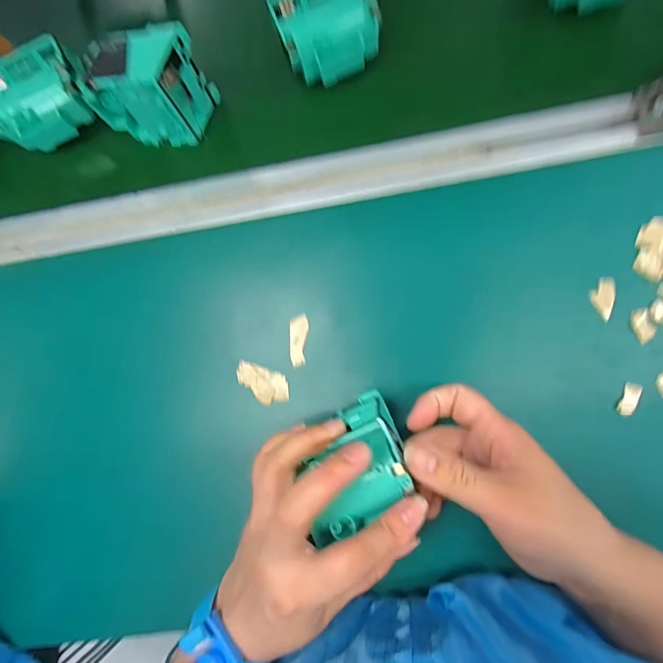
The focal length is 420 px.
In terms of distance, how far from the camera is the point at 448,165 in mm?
316

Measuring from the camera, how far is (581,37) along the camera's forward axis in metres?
0.328

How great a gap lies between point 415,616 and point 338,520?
73 mm

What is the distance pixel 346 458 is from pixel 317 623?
0.328 ft

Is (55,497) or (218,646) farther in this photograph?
(55,497)

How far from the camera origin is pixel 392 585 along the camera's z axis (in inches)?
11.70

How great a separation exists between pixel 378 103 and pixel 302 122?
0.065 m

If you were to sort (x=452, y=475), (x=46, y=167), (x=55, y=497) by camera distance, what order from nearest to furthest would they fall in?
(x=452, y=475) < (x=46, y=167) < (x=55, y=497)

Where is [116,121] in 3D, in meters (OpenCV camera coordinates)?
(-0.168, -0.165, 0.329)

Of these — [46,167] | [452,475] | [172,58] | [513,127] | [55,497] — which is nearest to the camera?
[452,475]

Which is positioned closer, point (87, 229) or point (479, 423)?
point (479, 423)

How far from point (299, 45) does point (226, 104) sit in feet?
0.259

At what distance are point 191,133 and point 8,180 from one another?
0.177m

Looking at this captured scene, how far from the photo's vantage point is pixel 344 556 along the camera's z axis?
20.8 centimetres

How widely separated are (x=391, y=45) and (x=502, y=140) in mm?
122

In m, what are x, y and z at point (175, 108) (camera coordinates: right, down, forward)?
(-0.115, -0.164, 0.309)

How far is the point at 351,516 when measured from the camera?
0.781ft

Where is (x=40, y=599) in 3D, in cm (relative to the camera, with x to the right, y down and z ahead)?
(-24.3, 22.5, 35.1)

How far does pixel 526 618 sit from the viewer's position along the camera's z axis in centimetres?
22.6

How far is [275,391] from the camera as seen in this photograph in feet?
1.038

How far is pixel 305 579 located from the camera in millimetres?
209

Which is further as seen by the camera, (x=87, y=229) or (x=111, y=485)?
(x=111, y=485)

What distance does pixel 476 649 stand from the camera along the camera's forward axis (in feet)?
0.670
